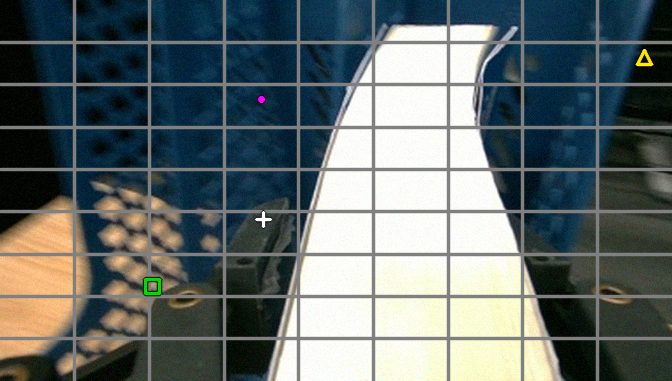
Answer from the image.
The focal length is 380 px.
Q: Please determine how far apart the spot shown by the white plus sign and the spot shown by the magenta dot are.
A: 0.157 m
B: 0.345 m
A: A
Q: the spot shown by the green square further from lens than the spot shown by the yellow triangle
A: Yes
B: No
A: B
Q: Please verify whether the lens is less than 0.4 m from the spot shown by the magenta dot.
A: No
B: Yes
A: B
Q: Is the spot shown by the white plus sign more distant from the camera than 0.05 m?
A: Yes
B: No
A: A
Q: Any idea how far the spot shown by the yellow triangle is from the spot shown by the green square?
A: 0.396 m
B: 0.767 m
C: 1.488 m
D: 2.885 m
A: C
